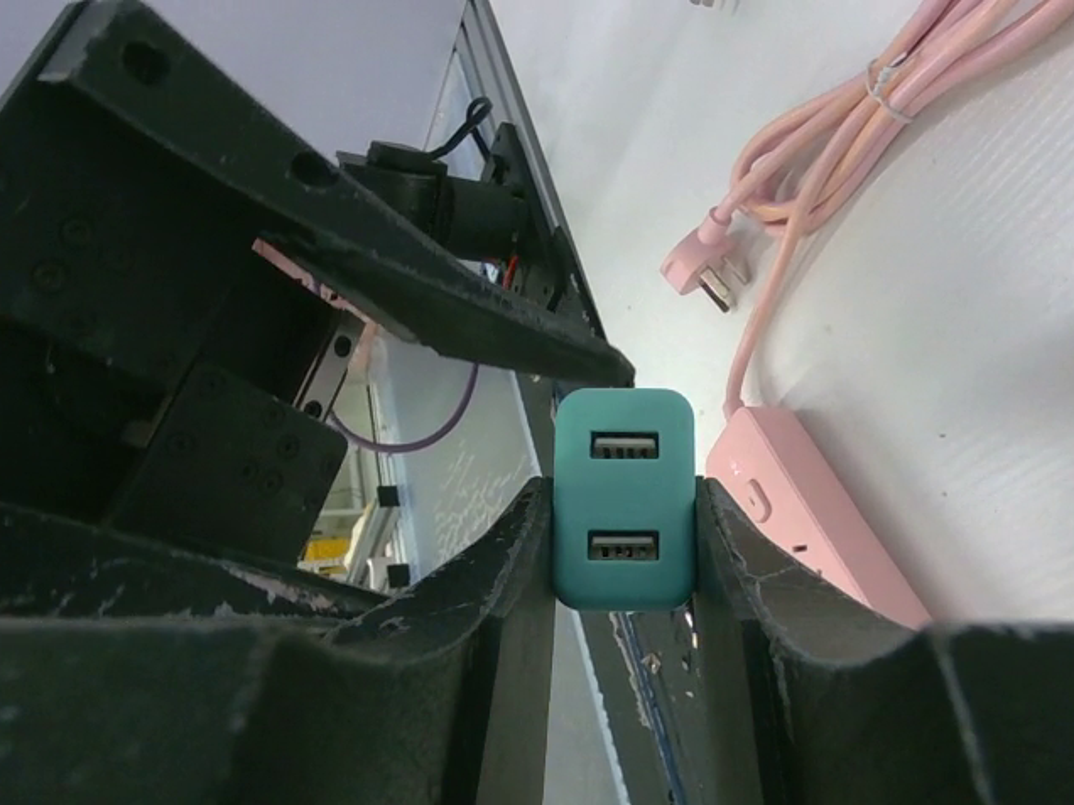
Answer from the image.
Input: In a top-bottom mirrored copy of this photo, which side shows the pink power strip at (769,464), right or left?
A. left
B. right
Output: B
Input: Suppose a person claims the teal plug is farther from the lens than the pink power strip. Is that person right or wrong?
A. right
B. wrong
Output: B
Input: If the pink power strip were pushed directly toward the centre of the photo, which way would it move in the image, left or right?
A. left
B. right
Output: A
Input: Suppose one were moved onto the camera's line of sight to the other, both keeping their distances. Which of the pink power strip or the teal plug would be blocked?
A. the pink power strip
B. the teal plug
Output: A
